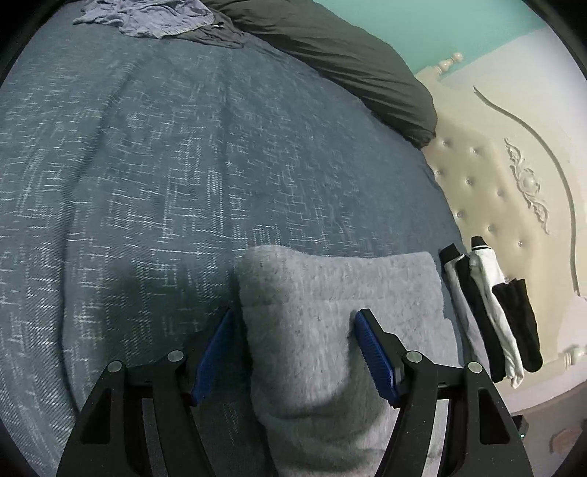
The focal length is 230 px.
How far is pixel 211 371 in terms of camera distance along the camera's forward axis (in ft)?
0.244

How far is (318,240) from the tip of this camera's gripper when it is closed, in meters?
0.088

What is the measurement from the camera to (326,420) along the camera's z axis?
0.286 feet

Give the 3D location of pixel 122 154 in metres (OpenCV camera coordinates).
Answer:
(-0.116, -0.064, 0.109)

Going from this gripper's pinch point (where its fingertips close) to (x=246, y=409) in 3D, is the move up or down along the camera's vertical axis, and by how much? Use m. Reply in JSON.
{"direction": "down", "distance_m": 0.057}

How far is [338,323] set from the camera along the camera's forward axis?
0.108 metres

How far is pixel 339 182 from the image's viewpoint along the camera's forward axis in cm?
27.8

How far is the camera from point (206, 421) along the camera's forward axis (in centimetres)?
8.7

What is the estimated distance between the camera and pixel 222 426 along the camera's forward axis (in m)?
0.091

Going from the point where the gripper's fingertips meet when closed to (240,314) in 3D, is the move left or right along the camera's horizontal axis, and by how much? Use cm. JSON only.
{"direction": "left", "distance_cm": 3.2}

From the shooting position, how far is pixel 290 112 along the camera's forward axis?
10.84 inches

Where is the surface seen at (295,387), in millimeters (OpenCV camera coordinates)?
(0, 61, 87)

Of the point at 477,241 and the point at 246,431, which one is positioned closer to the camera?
the point at 246,431

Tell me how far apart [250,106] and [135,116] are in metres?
0.141

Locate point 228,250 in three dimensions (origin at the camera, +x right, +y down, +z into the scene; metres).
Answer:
(-0.042, 0.000, 0.142)

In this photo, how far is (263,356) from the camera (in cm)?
9.7

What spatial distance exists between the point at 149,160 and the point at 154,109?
0.208 ft

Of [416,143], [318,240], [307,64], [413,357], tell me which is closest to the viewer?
[413,357]

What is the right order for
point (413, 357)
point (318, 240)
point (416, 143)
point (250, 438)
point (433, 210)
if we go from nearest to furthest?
point (413, 357)
point (250, 438)
point (318, 240)
point (433, 210)
point (416, 143)

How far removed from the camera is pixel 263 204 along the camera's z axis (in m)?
0.177

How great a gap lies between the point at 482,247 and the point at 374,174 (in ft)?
1.055

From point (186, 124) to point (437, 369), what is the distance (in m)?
0.228

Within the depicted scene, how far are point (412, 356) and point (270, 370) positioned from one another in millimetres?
62

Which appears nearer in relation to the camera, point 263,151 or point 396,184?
point 263,151

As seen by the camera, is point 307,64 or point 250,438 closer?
point 250,438

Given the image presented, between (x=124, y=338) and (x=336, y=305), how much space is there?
0.110 m

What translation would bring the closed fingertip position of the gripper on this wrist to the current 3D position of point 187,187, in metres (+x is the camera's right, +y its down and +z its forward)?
(-0.072, -0.077, 0.007)
